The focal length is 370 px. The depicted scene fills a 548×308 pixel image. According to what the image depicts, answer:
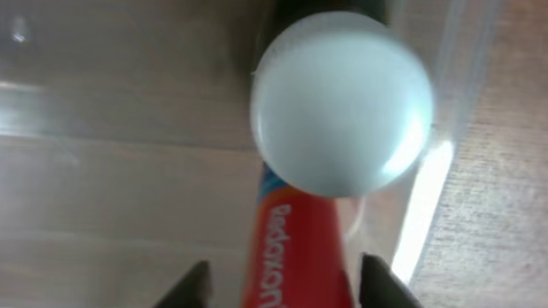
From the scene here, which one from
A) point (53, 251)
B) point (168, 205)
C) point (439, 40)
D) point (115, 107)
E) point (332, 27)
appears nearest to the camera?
point (332, 27)

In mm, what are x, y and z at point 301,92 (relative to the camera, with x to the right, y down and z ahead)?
(5, -11, 64)

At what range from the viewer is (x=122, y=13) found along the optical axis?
16.6cm

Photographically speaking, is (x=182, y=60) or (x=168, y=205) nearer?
(x=182, y=60)

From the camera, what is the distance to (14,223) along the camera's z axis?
22.4 cm

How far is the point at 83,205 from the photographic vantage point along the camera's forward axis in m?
0.214

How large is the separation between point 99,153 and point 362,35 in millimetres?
176

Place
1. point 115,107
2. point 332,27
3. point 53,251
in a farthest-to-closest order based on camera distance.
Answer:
point 53,251
point 115,107
point 332,27

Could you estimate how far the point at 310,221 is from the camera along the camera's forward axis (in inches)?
3.69

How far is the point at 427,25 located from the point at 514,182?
9.5 centimetres

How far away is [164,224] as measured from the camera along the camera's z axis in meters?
0.217

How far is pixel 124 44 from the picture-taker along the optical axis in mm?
172

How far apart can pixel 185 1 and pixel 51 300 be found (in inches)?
8.66

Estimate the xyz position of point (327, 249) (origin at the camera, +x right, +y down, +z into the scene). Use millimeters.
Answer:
(13, 22, 88)

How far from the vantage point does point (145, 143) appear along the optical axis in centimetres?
19.4

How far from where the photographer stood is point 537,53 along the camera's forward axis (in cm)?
16.2

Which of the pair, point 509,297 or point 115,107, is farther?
point 509,297

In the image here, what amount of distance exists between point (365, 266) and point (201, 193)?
0.426 feet

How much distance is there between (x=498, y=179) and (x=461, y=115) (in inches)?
1.69

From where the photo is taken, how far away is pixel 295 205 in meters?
0.098

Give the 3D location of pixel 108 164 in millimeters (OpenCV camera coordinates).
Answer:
(-90, 6, 201)

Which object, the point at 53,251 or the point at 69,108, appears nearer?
the point at 69,108

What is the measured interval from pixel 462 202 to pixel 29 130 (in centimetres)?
23.3
